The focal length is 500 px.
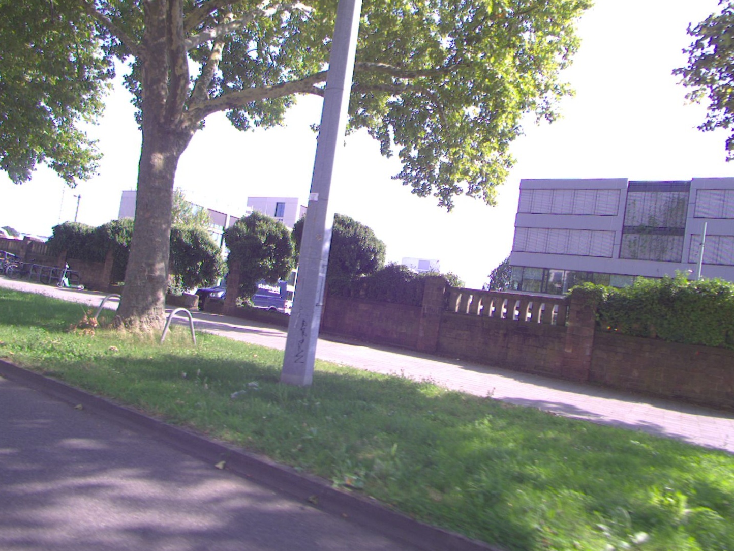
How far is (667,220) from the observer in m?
43.4

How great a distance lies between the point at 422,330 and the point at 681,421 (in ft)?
27.3

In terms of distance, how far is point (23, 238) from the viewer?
105ft

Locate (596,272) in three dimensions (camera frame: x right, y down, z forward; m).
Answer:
(21.24, -0.27, 45.68)

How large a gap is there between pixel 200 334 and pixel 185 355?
11.9 ft

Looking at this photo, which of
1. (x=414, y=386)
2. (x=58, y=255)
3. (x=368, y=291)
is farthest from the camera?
(x=58, y=255)

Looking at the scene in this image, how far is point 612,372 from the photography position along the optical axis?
13.4 m

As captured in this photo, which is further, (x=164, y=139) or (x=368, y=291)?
(x=368, y=291)

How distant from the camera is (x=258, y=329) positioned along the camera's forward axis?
16767 millimetres

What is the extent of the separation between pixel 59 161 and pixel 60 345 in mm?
17839

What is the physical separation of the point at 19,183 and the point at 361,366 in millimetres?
20269

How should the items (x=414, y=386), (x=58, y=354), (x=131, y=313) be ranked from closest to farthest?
1. (x=58, y=354)
2. (x=414, y=386)
3. (x=131, y=313)

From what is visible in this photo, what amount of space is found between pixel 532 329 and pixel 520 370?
1210 millimetres

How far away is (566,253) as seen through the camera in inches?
1859

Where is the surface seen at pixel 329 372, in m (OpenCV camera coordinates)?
(-0.69, 1.74, 9.28)

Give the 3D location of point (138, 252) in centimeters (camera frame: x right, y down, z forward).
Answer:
(-449, -42, 1009)

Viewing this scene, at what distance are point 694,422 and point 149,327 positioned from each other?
10806 mm

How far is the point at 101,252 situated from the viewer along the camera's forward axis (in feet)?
88.6

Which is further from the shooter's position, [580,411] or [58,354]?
[580,411]

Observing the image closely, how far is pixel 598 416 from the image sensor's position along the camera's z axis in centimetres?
879

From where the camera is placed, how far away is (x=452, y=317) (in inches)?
634

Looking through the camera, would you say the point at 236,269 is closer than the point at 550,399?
No

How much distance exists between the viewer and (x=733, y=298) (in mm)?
12158
